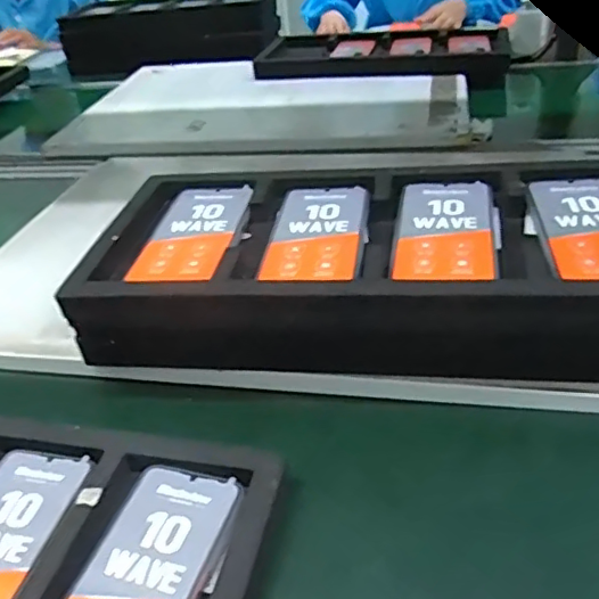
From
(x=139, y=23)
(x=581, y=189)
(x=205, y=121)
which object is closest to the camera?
(x=581, y=189)

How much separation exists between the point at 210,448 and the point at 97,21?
4.180 feet

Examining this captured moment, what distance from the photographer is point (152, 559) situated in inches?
16.09

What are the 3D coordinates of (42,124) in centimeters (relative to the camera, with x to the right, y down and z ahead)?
(-58.4, -39.7, 146.0)

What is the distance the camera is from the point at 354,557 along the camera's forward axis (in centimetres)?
41.8

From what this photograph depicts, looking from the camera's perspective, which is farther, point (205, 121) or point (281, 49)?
point (281, 49)

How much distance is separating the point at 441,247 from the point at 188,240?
21.6 centimetres

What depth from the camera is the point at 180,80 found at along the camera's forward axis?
1.383 meters

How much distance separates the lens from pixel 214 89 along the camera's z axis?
1310 millimetres

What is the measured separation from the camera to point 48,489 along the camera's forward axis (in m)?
0.466

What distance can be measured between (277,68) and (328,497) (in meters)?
1.007

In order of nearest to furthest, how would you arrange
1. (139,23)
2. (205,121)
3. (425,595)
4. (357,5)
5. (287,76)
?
(425,595) < (205,121) < (287,76) < (139,23) < (357,5)

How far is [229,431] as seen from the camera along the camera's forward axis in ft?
1.723

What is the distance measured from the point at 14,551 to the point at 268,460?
6.96 inches

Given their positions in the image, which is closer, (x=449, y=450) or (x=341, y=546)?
(x=341, y=546)

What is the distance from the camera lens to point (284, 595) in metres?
0.395

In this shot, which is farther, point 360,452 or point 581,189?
point 581,189

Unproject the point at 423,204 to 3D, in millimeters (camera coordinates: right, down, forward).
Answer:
(109, -84, 567)

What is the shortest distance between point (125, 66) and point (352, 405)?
50.15 inches

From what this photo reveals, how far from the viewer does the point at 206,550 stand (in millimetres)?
409

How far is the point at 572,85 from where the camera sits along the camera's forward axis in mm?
1270

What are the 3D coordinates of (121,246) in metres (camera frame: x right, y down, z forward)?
(-0.155, -0.046, 0.559)

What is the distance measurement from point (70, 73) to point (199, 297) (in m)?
1.268
